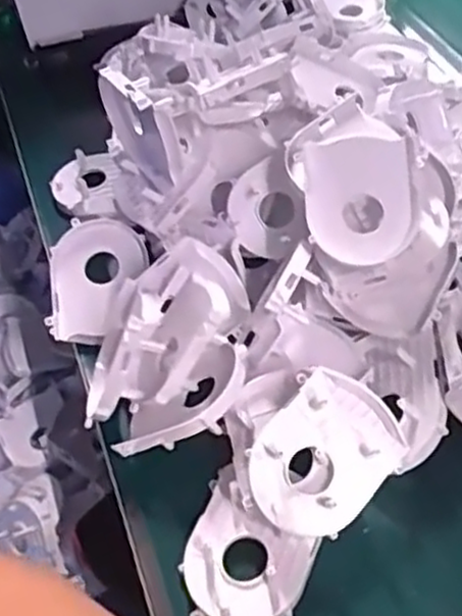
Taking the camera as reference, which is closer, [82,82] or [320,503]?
[320,503]

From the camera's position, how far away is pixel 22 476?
0.678 metres

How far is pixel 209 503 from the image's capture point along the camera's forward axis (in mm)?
419

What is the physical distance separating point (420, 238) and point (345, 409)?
0.360ft

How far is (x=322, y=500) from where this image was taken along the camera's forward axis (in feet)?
1.253

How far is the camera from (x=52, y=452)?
2.197 feet

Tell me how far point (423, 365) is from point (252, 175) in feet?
0.526

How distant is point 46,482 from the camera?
0.671 m

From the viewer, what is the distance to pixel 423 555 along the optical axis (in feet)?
1.297

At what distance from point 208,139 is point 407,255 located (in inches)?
5.93

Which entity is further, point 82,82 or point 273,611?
point 82,82

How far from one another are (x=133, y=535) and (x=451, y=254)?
242 mm

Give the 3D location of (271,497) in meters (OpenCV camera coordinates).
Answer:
(0.022, 0.096, 0.383)

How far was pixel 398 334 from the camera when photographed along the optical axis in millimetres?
418

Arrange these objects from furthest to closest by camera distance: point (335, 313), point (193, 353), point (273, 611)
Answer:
point (335, 313)
point (193, 353)
point (273, 611)

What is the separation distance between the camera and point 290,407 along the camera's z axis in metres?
0.395

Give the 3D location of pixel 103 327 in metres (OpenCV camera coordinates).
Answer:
(-0.083, 0.012, 0.492)

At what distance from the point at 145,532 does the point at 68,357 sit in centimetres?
32.6

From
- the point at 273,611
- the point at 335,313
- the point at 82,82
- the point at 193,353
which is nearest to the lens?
the point at 273,611

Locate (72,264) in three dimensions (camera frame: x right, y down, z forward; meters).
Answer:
(-0.106, -0.030, 0.506)

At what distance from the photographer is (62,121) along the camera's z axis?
72.4 centimetres

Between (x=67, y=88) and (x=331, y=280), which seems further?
(x=67, y=88)
